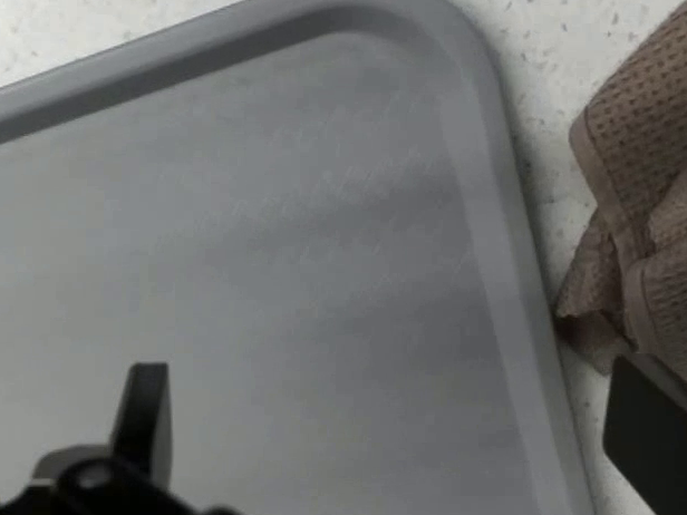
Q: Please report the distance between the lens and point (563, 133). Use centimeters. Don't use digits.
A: thirty-three centimetres
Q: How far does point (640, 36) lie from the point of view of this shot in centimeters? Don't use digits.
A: thirty-two centimetres
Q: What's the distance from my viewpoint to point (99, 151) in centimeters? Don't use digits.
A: thirty-two centimetres
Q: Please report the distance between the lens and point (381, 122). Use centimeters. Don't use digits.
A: thirty-two centimetres
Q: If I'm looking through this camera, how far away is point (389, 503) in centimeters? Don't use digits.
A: thirty-seven centimetres
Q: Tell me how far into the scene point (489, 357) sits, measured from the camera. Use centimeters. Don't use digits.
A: thirty-five centimetres
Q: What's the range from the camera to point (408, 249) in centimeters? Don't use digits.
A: thirty-three centimetres
